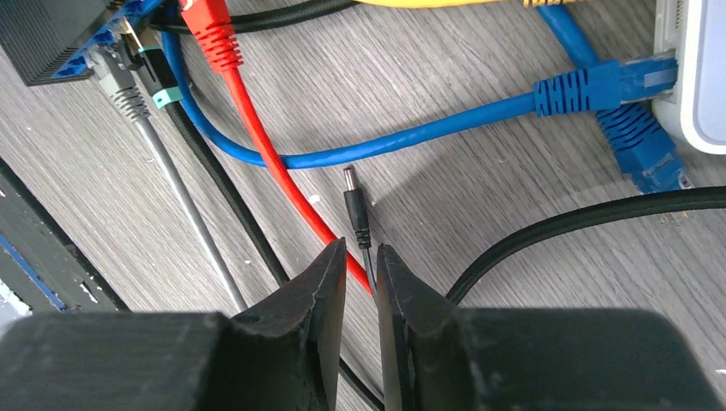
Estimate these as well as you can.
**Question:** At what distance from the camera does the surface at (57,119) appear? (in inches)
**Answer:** Depth: 8.6 inches.

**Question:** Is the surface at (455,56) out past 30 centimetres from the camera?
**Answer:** No.

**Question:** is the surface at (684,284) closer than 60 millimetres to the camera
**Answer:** No.

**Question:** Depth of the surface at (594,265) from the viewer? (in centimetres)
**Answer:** Roughly 13.9 centimetres.

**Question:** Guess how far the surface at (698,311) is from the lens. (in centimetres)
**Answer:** Its depth is about 13.2 centimetres.

